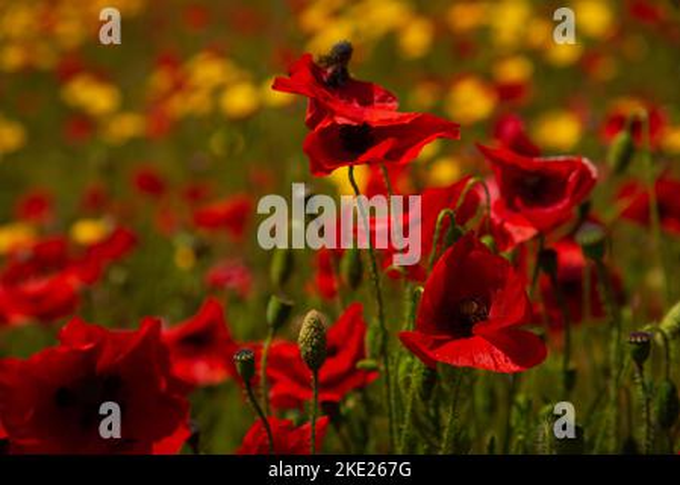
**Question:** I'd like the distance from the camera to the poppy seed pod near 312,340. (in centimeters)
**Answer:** The depth is 60.8 cm.

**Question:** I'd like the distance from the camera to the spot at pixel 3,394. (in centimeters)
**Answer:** The depth is 64.4 cm.

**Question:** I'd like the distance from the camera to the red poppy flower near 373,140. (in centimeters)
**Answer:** The depth is 62.1 cm.

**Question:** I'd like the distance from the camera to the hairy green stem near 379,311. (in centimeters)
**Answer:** The depth is 64.3 cm.

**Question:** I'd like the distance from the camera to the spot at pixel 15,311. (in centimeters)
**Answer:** The depth is 88.9 cm.

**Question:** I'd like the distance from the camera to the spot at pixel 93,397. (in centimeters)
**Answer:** The depth is 67.6 cm.

